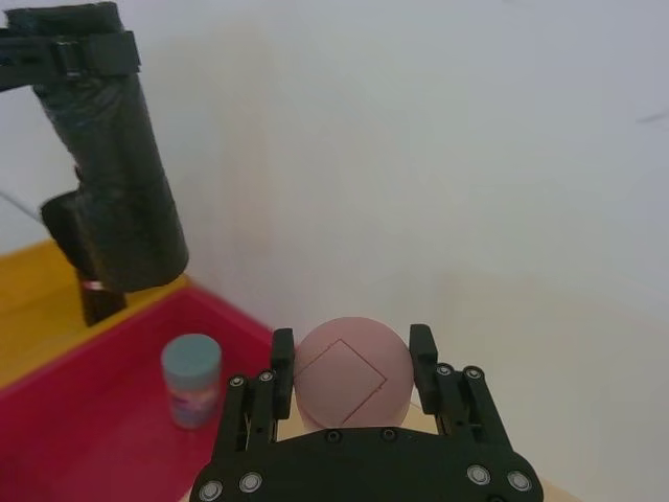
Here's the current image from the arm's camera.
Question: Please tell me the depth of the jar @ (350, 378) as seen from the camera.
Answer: ~15.8 cm.

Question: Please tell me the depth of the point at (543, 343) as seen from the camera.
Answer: ~27.8 cm.

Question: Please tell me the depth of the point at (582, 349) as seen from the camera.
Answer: ~26.5 cm.

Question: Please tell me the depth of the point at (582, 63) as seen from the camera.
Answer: ~20.6 cm.

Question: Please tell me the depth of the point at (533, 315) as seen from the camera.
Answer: ~27.4 cm.

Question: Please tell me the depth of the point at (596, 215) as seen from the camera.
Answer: ~23.1 cm.

